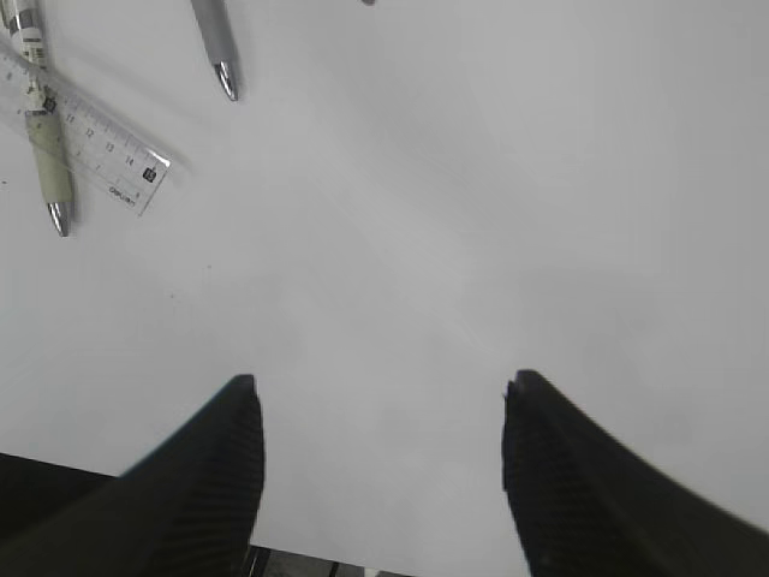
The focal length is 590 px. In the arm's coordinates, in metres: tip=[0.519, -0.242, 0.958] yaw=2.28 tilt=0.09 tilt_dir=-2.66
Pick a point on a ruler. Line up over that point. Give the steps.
Ruler: at (102, 150)
Where the gripper would land: (367, 204)
Gap right in the image ≈ -0.112 m
Gap up in the image ≈ 0.026 m
Image right, in the arm's axes = (cos(yaw), sin(yaw)) = (cos(2.28), sin(2.28)) = (-0.651, 0.759)
Image up, in the arm's axes = (-sin(yaw), cos(yaw)) = (-0.759, -0.651)
Move = gap right × image right + gap up × image up = -0.112 × (-0.651, 0.759) + 0.026 × (-0.759, -0.651) = (0.053, -0.102) m
Target = tip + move = (0.519, -0.242) + (0.053, -0.102) = (0.572, -0.344) m
Distance to move = √(0.053² + (-0.102)²) = 0.115 m
Already lined up (within 0.02 m)? 0.115 ≥ 0.02, so no
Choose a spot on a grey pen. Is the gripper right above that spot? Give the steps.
Grey pen: at (207, 21)
Where the gripper would land: (367, 204)
Gap right in the image ≈ -0.066 m
Gap up in the image ≈ 0.079 m
Image right, in the arm's axes = (cos(yaw), sin(yaw)) = (cos(2.28), sin(2.28)) = (-0.651, 0.759)
Image up, in the arm's axes = (-sin(yaw), cos(yaw)) = (-0.759, -0.651)
Move = gap right × image right + gap up × image up = -0.066 × (-0.651, 0.759) + 0.079 × (-0.759, -0.651) = (-0.017, -0.102) m
Target = tip + move = (0.519, -0.242) + (-0.017, -0.102) = (0.502, -0.344) m
Distance to move = √((-0.017)² + (-0.102)²) = 0.103 m
Lined up (within 0.02 m)? 0.103 ≥ 0.02, so no
